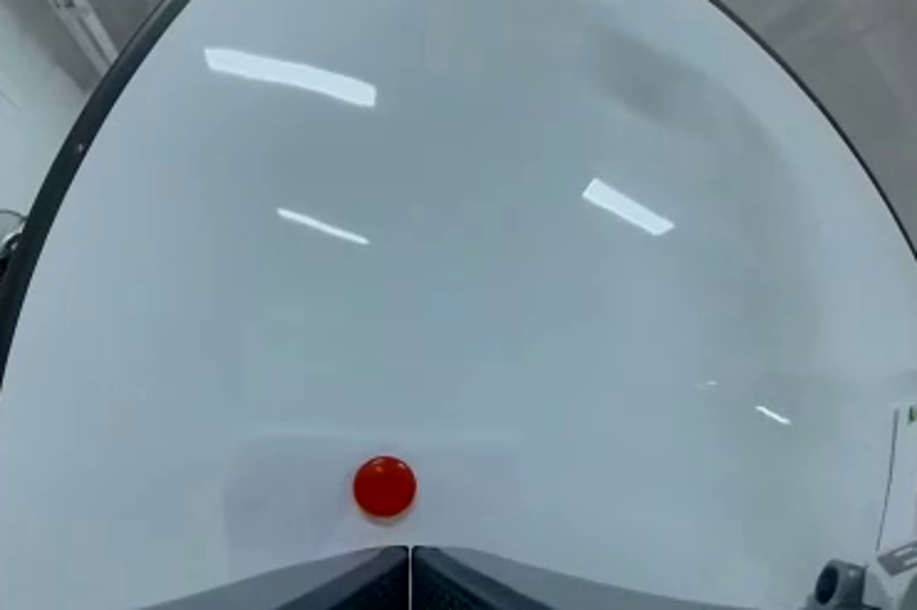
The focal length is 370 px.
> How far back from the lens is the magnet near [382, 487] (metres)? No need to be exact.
0.18 metres.
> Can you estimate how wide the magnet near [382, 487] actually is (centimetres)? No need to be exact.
3 centimetres.
